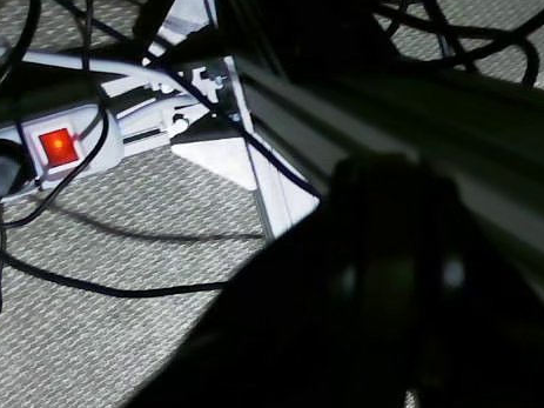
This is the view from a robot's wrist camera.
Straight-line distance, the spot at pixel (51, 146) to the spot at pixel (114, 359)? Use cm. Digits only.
26.3
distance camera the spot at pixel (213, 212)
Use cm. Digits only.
65.2
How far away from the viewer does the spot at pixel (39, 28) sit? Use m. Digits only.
0.518
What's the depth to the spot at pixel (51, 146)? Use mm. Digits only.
512
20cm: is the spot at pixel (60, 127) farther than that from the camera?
Yep
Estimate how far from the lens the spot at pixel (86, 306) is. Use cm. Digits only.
65.7
